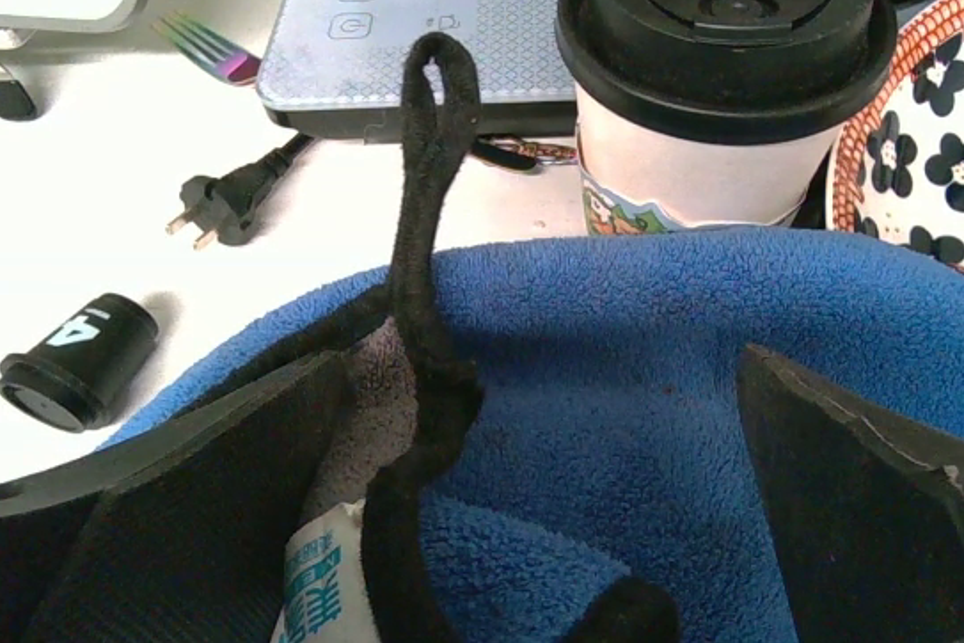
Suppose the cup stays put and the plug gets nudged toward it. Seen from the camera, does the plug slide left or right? right
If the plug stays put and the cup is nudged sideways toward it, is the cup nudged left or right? left
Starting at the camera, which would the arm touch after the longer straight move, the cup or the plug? the plug
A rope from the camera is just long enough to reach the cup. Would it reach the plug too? no
